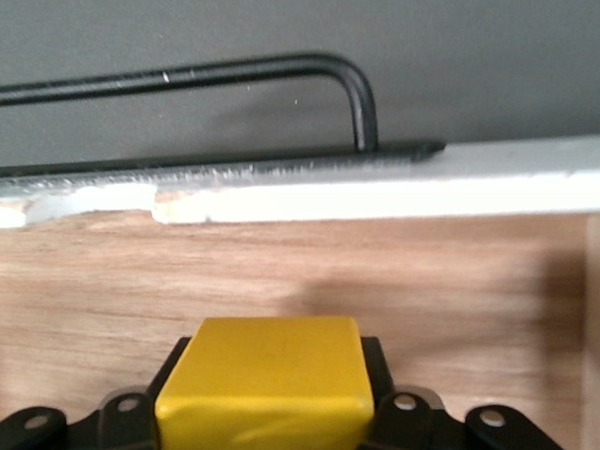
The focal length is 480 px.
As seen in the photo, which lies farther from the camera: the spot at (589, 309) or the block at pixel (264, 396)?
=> the spot at (589, 309)
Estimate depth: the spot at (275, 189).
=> 114 millimetres
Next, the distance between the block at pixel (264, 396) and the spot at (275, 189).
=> 48 millimetres
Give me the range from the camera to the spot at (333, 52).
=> 275 millimetres
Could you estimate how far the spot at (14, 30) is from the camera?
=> 304 millimetres
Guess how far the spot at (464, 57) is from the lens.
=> 263 millimetres
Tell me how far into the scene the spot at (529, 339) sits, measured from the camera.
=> 179 millimetres
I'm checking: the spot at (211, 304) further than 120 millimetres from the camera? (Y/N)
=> Y
